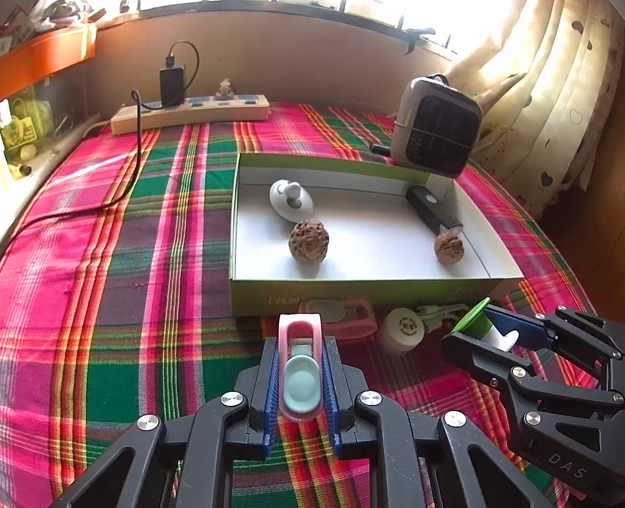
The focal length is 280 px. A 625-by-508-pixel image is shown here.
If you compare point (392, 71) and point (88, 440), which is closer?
point (88, 440)

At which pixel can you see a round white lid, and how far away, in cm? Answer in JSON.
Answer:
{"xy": [405, 329], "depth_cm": 15.3}

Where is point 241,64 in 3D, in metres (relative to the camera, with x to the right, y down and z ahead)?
(-0.133, -0.382, 0.445)

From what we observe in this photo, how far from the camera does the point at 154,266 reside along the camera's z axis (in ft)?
0.562

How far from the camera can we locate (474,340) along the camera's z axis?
0.381 feet

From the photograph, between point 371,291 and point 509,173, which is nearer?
point 371,291

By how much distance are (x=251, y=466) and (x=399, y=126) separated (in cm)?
36.8

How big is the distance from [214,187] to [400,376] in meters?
0.220

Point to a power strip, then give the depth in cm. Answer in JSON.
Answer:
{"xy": [191, 112], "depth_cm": 34.3}

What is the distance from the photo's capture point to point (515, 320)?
12.6cm

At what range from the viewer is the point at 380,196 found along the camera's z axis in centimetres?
28.0

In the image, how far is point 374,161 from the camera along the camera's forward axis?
347mm

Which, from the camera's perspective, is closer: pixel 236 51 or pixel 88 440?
pixel 88 440

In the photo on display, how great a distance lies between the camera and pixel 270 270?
0.608 ft

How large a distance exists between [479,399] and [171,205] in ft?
0.944

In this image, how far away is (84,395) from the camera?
0.100 metres

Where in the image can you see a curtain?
(559,82)

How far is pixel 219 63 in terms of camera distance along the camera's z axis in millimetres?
431

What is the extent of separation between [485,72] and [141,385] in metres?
0.780

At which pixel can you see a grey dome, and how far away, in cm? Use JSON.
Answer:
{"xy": [291, 200], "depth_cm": 21.4}

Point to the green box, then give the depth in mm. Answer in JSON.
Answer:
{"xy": [388, 295], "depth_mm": 163}

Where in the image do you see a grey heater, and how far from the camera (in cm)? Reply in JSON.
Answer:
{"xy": [436, 132], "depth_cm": 30.3}

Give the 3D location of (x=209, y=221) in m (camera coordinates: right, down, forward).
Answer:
(-0.083, -0.027, 0.212)
